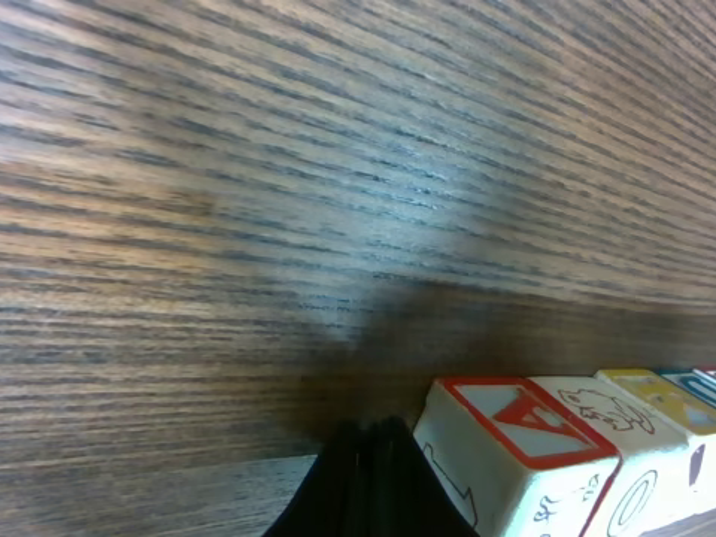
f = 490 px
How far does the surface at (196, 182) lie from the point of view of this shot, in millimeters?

67 mm

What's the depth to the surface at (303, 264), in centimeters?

8.0 cm

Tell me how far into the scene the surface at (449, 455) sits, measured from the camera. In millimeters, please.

97 mm

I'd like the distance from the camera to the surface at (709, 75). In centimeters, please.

10.9 cm

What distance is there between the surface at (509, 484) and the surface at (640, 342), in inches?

3.3 in

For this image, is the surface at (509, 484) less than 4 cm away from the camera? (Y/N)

N

